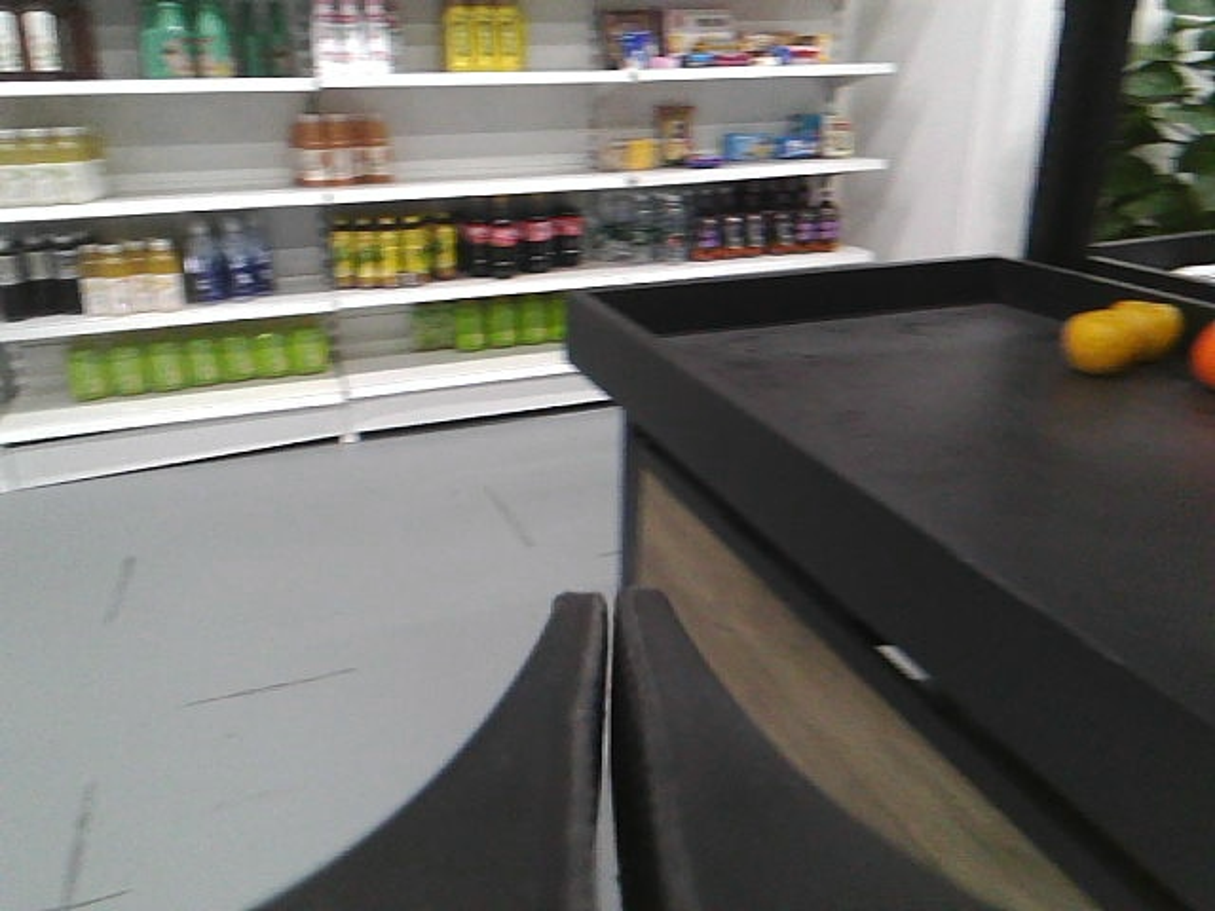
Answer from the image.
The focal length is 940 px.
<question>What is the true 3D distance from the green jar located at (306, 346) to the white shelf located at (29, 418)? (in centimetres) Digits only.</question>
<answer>74.1</answer>
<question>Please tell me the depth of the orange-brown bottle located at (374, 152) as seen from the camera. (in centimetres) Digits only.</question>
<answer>273.2</answer>
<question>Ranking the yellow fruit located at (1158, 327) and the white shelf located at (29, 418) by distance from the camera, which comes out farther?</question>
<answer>white shelf</answer>
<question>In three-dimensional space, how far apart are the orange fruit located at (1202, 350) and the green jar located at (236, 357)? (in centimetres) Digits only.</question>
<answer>244.0</answer>
